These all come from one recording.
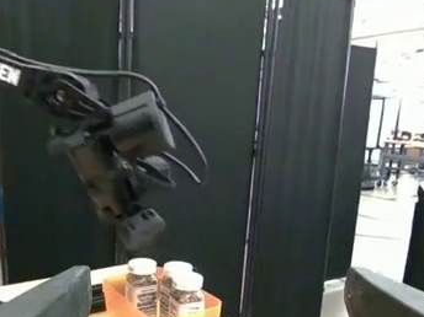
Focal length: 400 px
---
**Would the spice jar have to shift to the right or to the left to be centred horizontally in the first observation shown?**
right

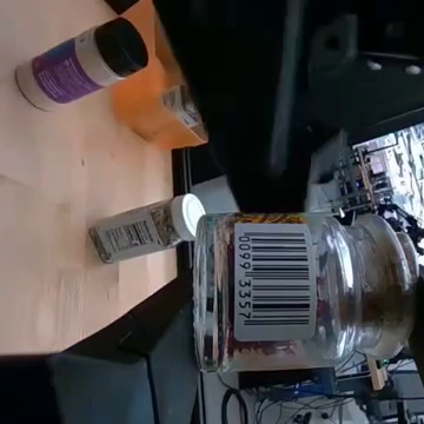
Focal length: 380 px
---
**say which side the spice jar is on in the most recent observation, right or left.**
right

